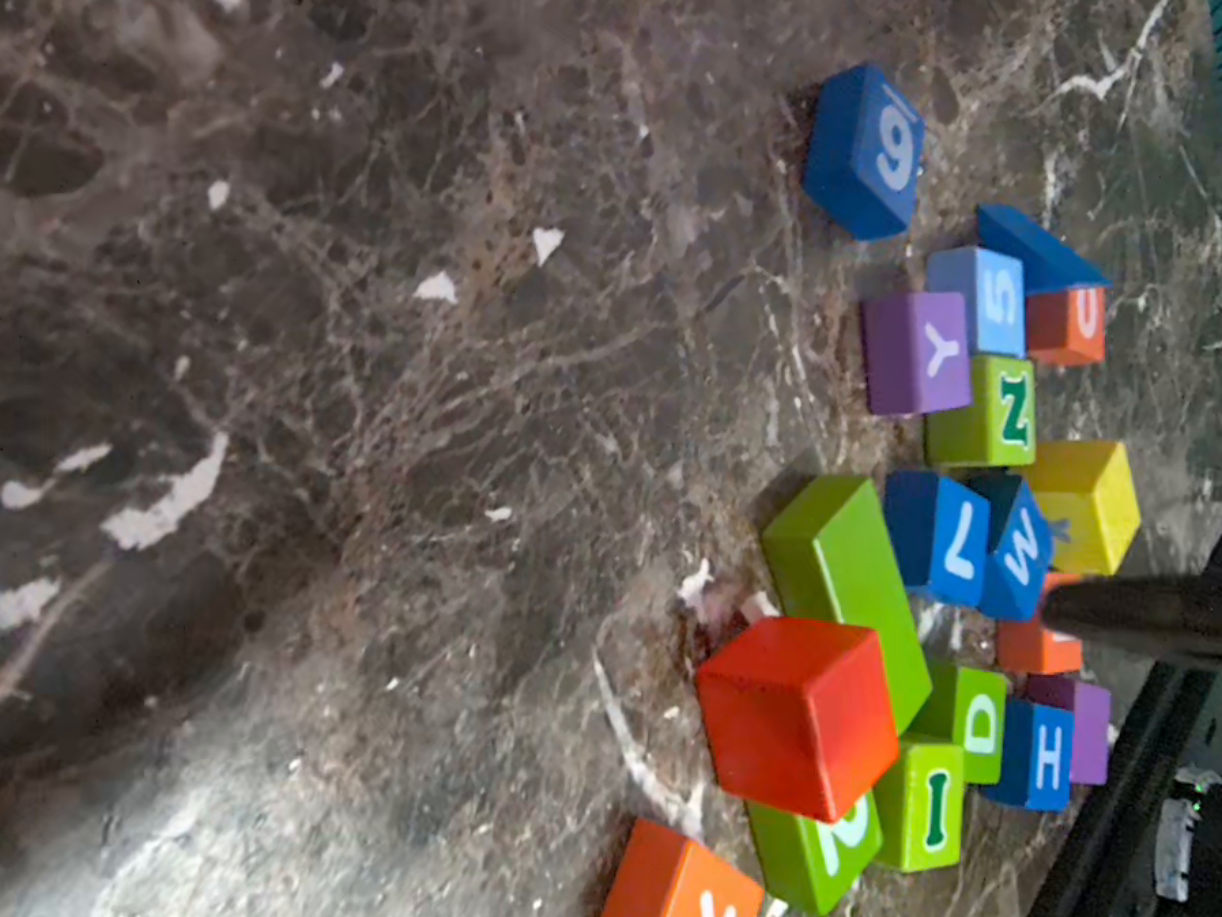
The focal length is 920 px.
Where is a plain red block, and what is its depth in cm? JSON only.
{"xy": [795, 687], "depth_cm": 18.3}
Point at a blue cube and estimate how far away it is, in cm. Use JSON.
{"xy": [867, 143], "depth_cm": 22.5}
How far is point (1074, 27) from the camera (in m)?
0.344
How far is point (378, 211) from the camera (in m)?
0.156
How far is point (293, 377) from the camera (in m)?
0.145
